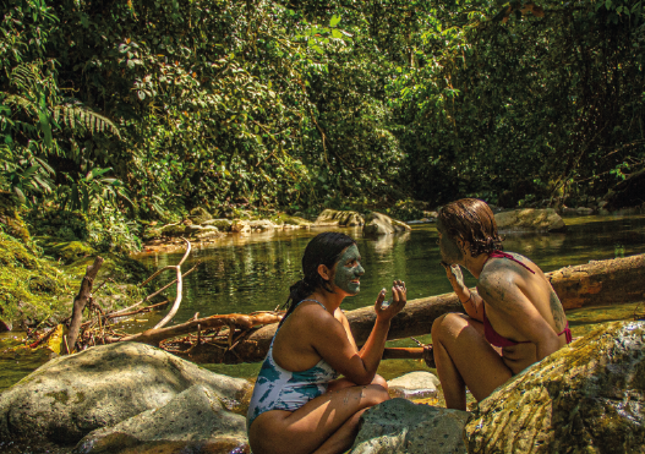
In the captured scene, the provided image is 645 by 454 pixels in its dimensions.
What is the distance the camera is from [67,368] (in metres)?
5.10

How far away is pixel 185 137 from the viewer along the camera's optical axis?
10.8m

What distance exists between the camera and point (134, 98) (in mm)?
10040

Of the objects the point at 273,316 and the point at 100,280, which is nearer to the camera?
the point at 273,316

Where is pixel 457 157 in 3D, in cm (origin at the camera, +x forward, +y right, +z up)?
(2205, 461, 239)

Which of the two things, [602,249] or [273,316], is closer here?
[273,316]

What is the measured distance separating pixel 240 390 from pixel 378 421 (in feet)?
7.63

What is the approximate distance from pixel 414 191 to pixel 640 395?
21.9 meters

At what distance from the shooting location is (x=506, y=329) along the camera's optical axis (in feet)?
11.0

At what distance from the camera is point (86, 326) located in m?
6.42

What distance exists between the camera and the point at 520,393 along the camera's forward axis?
114 inches

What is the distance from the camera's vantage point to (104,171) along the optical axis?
29.7 ft

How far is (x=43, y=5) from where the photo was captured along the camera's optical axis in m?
8.49

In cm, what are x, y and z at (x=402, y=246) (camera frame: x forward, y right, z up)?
(1403, 173, -42)

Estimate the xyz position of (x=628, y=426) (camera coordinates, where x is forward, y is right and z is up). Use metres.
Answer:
(2.56, 1.23, -0.80)

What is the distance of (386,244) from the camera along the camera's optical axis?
14.7 m

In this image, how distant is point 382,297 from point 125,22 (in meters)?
8.04

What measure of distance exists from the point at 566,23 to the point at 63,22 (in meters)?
7.66

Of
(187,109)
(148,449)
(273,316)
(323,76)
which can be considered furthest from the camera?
(323,76)

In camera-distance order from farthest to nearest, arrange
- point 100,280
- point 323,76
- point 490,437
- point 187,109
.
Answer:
point 323,76
point 187,109
point 100,280
point 490,437

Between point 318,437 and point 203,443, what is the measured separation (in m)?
1.18

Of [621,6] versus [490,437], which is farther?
[621,6]

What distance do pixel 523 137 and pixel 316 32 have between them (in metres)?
7.78
